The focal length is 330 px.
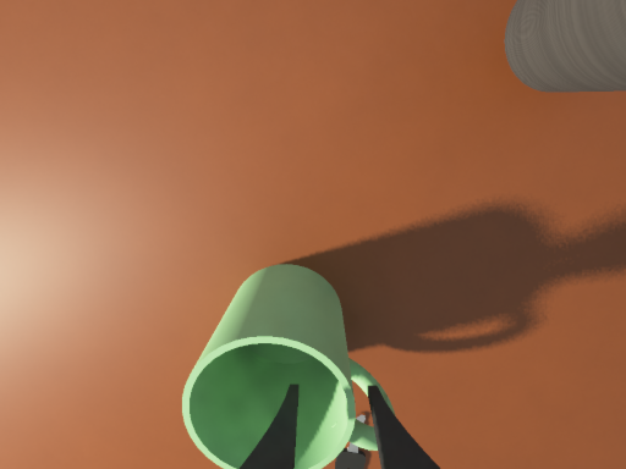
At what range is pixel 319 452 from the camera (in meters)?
0.15

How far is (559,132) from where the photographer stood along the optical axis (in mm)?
186

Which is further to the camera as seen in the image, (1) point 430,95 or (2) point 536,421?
(2) point 536,421

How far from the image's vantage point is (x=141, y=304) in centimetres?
21.8

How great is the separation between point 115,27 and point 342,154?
0.458ft

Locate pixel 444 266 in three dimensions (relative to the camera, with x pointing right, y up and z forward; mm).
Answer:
(83, -20, 207)

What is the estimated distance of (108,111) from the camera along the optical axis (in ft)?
0.61

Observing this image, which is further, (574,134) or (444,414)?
(444,414)

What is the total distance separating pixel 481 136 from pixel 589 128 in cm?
6.0

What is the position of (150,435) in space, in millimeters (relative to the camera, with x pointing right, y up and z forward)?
(-120, -149, 244)

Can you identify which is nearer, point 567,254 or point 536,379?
point 567,254

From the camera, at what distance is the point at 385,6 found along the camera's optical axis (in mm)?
172

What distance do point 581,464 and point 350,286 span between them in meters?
0.23

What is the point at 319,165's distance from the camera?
193 millimetres

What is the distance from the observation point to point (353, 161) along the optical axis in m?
0.19

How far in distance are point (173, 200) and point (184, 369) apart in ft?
0.39

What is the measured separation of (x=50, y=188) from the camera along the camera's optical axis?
199mm
